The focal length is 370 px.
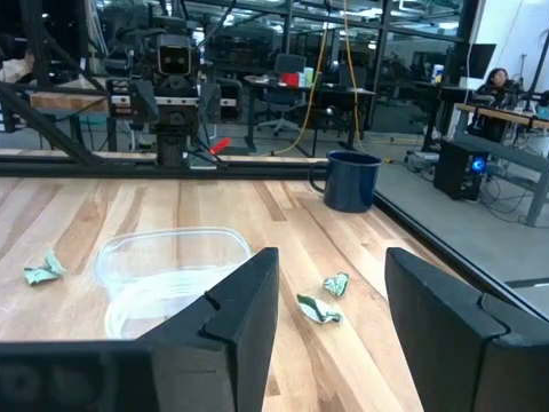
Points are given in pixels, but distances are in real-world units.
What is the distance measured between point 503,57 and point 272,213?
13.967 feet

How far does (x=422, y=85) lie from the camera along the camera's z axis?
3784mm

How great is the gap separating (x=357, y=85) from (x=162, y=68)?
156.46 inches

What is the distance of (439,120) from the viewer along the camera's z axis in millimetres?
4053

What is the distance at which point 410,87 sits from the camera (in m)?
4.37

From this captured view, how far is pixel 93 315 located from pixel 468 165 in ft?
10.89

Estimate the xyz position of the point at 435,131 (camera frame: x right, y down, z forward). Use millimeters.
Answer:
(1856, -866, 4143)

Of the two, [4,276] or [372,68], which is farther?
[372,68]

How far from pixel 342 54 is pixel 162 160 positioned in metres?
3.99

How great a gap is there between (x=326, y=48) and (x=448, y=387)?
4564 millimetres

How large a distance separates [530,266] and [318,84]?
98.68 inches

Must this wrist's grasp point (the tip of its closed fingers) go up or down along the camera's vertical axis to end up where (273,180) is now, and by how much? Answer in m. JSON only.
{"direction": "up", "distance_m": 0.071}

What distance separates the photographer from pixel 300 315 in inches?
14.83

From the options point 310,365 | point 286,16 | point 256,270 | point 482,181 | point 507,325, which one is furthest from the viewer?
point 286,16

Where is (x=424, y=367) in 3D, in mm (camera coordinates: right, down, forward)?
(33, 36, 79)

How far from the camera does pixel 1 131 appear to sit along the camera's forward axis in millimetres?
1640

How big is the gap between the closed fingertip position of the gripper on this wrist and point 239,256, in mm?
377

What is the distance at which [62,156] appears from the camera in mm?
731

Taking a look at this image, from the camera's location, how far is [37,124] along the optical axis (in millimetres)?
653

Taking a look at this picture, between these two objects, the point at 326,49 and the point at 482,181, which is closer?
the point at 482,181

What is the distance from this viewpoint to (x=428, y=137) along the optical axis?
4.04 metres

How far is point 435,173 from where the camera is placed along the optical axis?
344.1 centimetres

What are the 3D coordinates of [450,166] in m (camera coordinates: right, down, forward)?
(1.602, -0.361, 3.264)

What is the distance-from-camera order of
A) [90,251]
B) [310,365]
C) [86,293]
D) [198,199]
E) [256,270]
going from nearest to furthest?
[256,270]
[310,365]
[86,293]
[90,251]
[198,199]

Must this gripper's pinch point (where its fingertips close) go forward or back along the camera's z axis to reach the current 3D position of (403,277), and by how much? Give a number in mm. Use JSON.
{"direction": "back", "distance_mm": 19}

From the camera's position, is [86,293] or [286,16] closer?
[86,293]

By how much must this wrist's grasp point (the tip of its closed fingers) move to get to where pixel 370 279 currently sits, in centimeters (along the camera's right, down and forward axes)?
(9.7, 7.2, 33.9)
